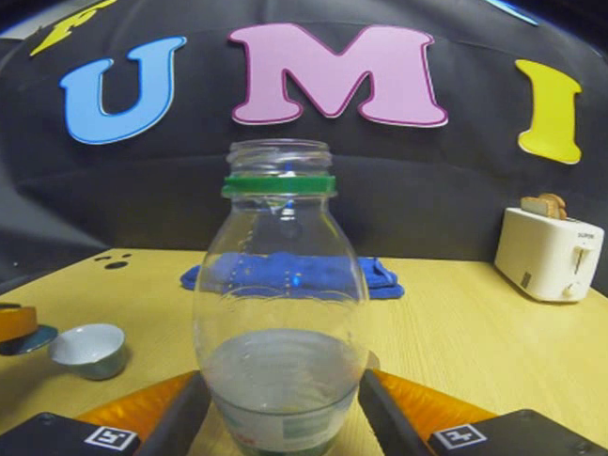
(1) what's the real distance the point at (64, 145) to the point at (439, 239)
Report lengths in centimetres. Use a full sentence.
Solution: The point at (64, 145) and the point at (439, 239) sit about 96.4 centimetres from each other.
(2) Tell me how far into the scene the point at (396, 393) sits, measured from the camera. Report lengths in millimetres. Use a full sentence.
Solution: The z-distance from the camera to the point at (396, 393) is 113 millimetres.
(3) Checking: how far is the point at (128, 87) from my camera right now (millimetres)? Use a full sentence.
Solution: Relative to the camera, the point at (128, 87) sits at a depth of 518 millimetres.
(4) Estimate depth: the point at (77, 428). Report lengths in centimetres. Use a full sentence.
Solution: From where the picture was taken, the point at (77, 428) is about 5.6 centimetres away.
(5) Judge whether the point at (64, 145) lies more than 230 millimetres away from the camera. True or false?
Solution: True
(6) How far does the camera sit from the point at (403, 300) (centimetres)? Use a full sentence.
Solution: In camera coordinates, the point at (403, 300) has a depth of 43.2 centimetres.
